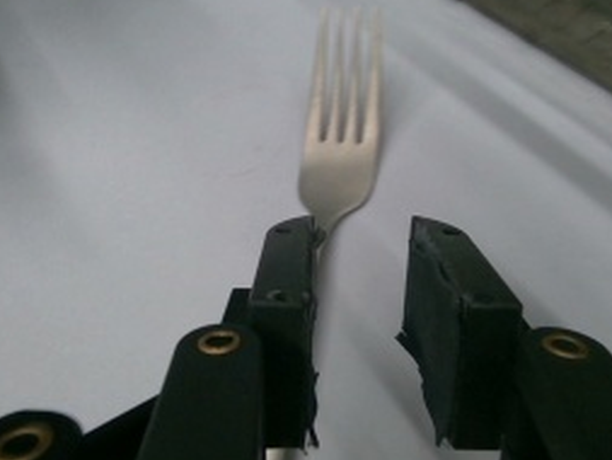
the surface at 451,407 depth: 7.5 centimeters
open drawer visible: no
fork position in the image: 342,112
